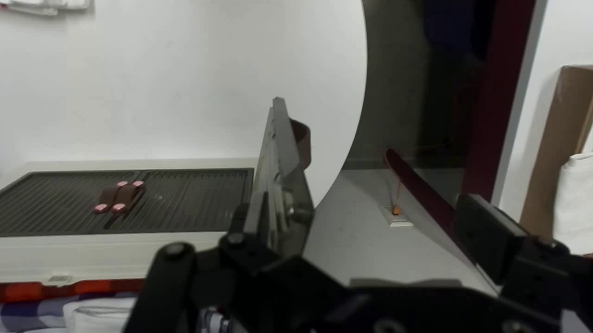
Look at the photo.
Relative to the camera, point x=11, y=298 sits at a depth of 37 centimetres.
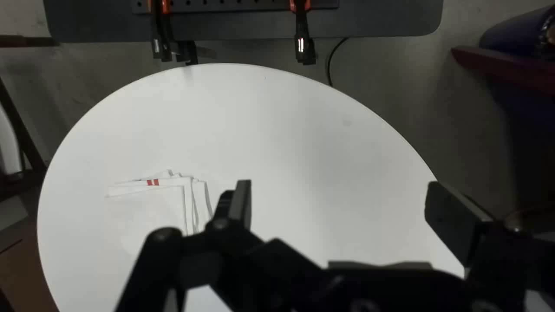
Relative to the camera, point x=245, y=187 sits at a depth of 15 centimetres.
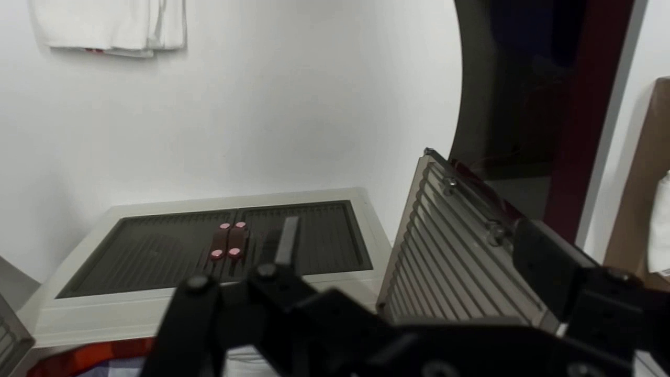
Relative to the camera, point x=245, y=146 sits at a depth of 66 centimetres.
